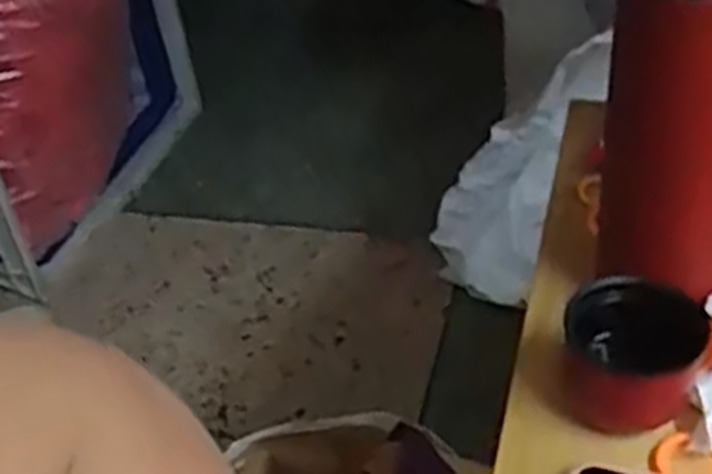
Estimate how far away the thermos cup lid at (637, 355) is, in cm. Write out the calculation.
Endpoints: (630, 277), (630, 435)
Physical size ≈ 7.4 cm
Size in the image = 435 - 277 = 158 px
Focal length ≈ 1020 px
Depth = focal length × physical size / size in the image = 1020 × 7.4 / 158 = 47.8 cm
